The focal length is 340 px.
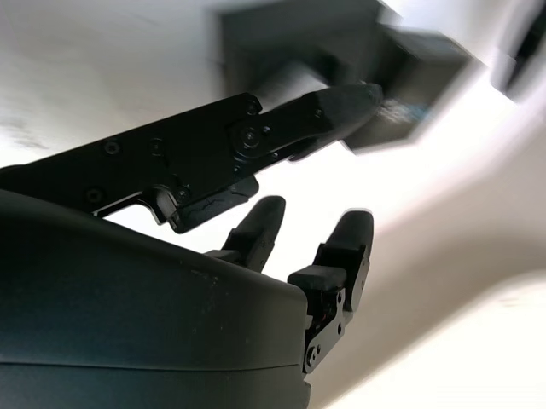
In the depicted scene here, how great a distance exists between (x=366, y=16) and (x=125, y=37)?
12.0cm

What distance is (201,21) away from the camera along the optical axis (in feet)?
0.536

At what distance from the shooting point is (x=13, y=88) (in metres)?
0.143

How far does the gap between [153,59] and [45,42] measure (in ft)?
0.146

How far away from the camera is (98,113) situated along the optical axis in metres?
0.172

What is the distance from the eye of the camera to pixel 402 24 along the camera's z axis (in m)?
0.236

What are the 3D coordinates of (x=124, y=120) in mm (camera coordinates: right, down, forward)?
(-86, -47, 183)

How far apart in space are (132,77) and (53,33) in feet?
0.120

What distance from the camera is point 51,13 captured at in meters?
0.131

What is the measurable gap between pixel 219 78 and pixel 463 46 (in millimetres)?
234

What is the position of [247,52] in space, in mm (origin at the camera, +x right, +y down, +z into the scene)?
(-15, -72, 158)

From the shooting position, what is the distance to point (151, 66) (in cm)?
16.7

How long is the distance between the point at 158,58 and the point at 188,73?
0.019 meters

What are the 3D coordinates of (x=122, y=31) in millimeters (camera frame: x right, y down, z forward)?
(-71, -78, 149)

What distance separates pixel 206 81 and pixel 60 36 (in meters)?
0.072

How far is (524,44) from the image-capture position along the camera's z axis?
0.864 ft

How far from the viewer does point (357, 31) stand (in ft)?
0.579

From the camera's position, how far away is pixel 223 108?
0.090 metres
